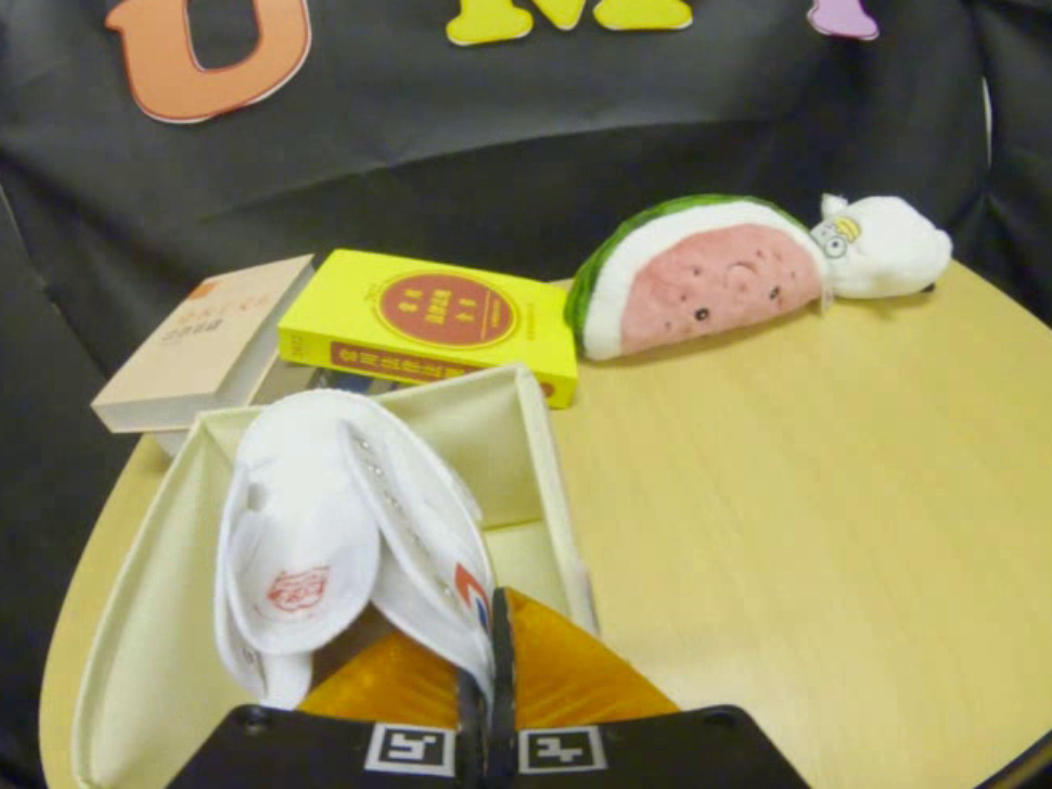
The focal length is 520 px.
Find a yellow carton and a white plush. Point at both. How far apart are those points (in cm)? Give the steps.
Yellow carton: at (406, 320), depth ≈ 46.1 cm
White plush: at (889, 248), depth ≈ 46.2 cm
Difference in the image plane ≈ 55.3 cm
Depth difference = 46.2 - 46.1 = 0.1 cm
Total distance = √(difference in the image plane² + depth difference²) = √(55.3² + 0.1²) = 55.3 cm
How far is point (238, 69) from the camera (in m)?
0.533
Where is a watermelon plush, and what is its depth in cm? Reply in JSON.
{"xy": [712, 264], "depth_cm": 45.2}
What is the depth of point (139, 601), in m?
0.161
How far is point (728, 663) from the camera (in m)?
0.227
